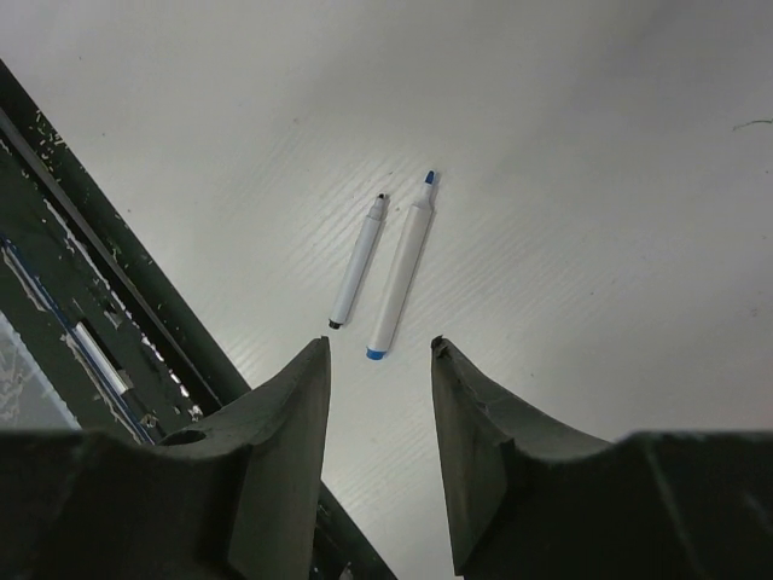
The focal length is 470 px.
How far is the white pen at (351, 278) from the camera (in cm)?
27.7
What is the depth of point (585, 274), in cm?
23.5
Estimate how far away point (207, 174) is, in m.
0.31
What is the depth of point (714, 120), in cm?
20.8
